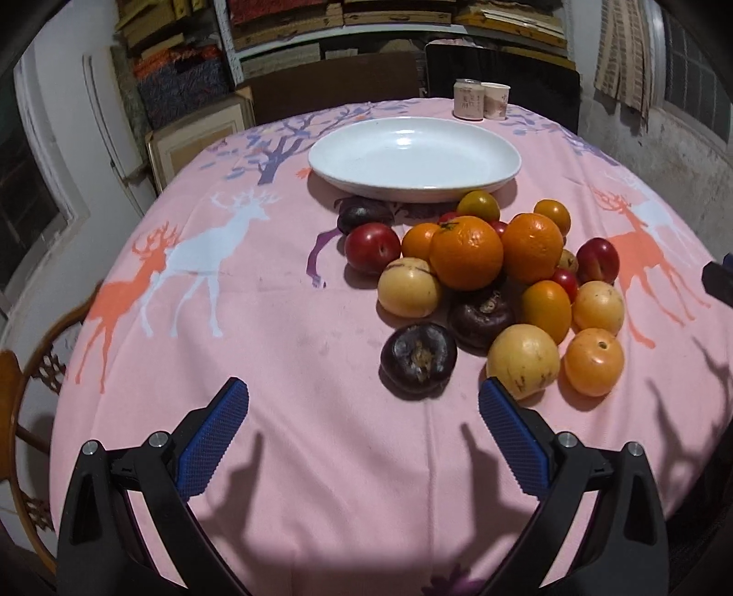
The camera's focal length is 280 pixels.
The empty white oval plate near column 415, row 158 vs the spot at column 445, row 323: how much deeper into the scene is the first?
Roughly 0.153 m.
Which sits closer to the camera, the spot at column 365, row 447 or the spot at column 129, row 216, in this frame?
Pretty sure it's the spot at column 365, row 447.
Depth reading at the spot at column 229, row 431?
It's about 0.088 m away.
